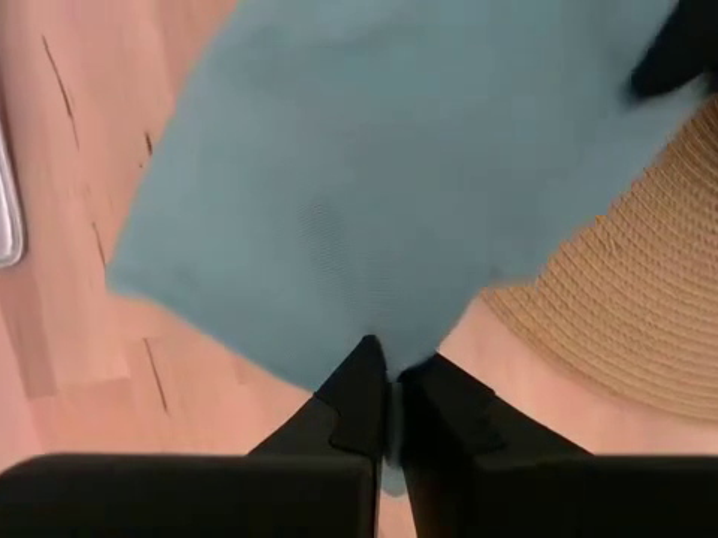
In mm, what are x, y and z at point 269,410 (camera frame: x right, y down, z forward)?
(-39, 63, 212)

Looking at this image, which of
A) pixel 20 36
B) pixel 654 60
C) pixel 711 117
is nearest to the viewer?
pixel 654 60

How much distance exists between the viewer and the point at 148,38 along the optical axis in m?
0.19

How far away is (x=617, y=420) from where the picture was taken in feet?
0.76

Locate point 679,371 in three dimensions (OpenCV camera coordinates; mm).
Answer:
(152, 49, 231)

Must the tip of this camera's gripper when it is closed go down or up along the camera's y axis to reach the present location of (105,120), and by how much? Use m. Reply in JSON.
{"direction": "up", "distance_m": 0.080}

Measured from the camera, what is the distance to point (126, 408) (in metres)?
0.20

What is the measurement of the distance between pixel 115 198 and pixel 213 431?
0.11m

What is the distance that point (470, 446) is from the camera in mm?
60

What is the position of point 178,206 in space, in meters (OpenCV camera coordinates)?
(-0.072, -0.025, 0.193)

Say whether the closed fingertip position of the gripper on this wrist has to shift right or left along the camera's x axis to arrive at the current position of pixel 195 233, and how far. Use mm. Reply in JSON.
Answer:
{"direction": "left", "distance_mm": 73}

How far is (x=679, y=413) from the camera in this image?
0.23 metres

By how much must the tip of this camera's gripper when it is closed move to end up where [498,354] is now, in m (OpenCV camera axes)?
(0.056, 0.019, 0.112)

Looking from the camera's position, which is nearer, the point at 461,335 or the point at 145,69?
the point at 145,69

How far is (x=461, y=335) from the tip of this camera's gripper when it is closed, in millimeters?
116

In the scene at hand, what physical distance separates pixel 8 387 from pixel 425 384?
20.1 centimetres

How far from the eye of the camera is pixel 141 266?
0.20m

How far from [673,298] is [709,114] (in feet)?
0.28

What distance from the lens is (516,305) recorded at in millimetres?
219

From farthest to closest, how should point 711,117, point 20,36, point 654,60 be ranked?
point 711,117 → point 20,36 → point 654,60

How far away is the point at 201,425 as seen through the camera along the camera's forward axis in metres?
0.21

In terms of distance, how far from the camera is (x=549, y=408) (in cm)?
22.7

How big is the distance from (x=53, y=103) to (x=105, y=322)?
9.0 cm

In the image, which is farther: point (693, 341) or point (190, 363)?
point (693, 341)

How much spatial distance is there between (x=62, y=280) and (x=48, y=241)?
0.66 inches

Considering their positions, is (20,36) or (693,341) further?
(693,341)

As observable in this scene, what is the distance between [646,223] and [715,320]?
6.0cm
